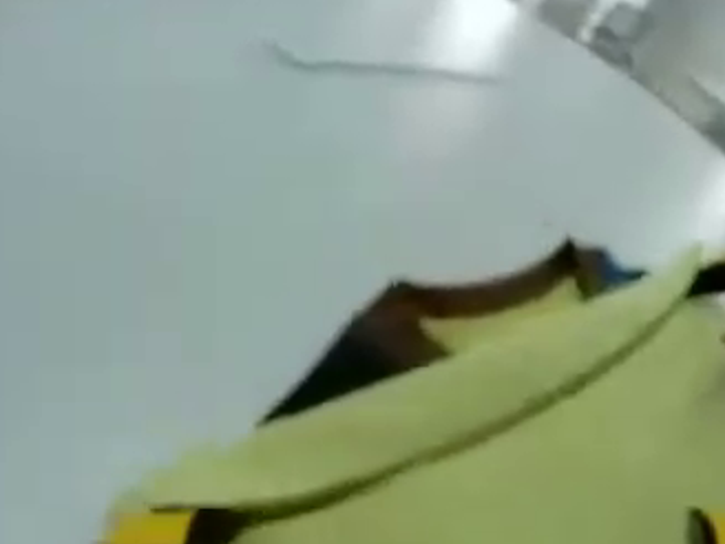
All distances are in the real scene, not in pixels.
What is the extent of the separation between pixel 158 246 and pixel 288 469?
0.12 m

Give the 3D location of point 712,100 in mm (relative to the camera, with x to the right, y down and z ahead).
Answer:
(1653, -912, 1732)

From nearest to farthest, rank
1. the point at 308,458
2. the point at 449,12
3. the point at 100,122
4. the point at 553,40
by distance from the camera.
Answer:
the point at 308,458
the point at 100,122
the point at 449,12
the point at 553,40

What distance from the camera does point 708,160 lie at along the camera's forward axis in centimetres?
56.2

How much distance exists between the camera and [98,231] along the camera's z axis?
191mm

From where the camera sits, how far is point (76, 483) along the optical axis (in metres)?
0.12

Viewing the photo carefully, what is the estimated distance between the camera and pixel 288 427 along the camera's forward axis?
0.444 ft

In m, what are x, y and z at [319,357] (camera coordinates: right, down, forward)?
(-0.016, 0.031, 0.173)

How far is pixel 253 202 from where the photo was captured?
0.743ft

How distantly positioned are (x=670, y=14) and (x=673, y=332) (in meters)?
4.86

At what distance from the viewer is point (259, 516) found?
0.12 meters

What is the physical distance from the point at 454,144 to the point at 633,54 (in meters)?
4.28

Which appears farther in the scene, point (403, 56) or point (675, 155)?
point (675, 155)

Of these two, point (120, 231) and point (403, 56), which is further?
point (403, 56)

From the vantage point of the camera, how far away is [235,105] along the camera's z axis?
292mm

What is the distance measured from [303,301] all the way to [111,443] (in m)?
0.09

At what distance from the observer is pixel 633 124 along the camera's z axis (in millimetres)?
527

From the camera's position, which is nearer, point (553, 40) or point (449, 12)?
point (449, 12)

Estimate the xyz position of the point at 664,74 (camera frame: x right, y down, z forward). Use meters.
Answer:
(2.771, -2.018, 3.569)

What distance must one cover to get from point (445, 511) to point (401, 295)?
8.6 cm

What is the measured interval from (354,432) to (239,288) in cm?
8.0

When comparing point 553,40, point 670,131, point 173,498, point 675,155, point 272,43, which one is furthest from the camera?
point 553,40

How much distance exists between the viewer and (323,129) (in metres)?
0.29
